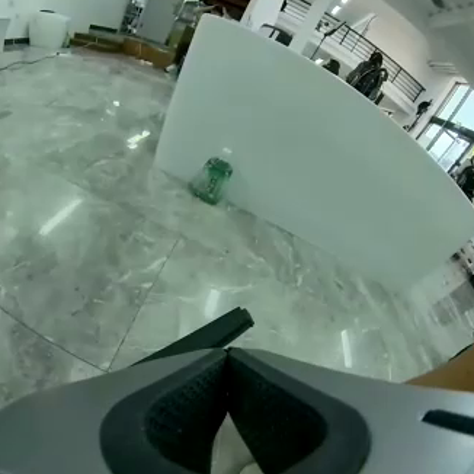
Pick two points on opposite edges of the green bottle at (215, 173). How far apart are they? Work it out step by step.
True size ≈ 19.6 cm
Edge pixels: (201, 198), (229, 151)
Apparent size = √((229 - 201)² + (198 - 151)²) = 55 px
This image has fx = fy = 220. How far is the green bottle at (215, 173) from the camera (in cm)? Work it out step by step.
Depth = focal length × true size / apparent size = 220 × 19.6 / 55 = 78.4 cm
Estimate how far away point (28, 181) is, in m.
0.52
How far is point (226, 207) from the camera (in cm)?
84.2
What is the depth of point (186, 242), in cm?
63.4
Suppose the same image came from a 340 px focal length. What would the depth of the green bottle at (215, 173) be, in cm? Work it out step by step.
Depth = focal length × true size / apparent size = 340 × 19.6 / 55 = 121.2 cm
